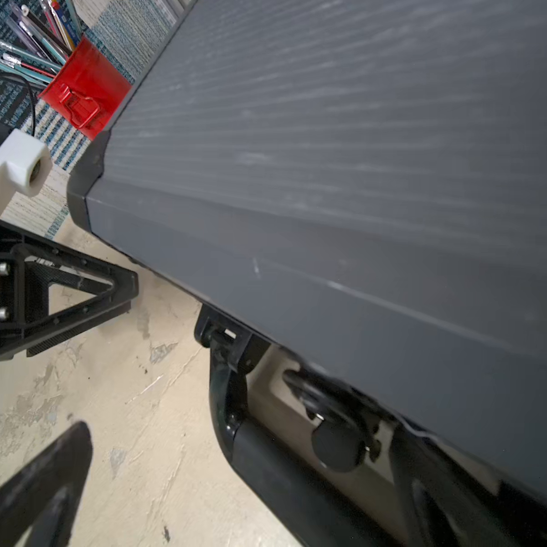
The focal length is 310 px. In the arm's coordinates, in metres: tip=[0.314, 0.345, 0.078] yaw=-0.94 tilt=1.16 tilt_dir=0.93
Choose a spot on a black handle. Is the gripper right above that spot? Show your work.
Black handle: at (265, 459)
Spot straight below the gripper: (308, 460)
Gap right in the picture ≈ -0.019 m
Gap up in the picture ≈ 0.001 m
Picture right, in the arm's axes = (cos(yaw), sin(yaw)) = (cos(-0.94), sin(-0.94)) = (0.590, -0.808)
Picture up, in the arm's axes = (-sin(yaw), cos(yaw)) = (0.808, 0.590)
Move = gap right × picture right + gap up × picture up = -0.019 × (0.590, -0.808) + 0.001 × (0.808, 0.590) = (-0.010, 0.016) m
Target = tip + move = (0.314, 0.345) + (-0.010, 0.016) = (0.304, 0.361) m
Distance to move = √((-0.010)² + 0.016²) = 0.019 m
Lined up (within 0.02 m)? 0.019 < 0.02, so yes
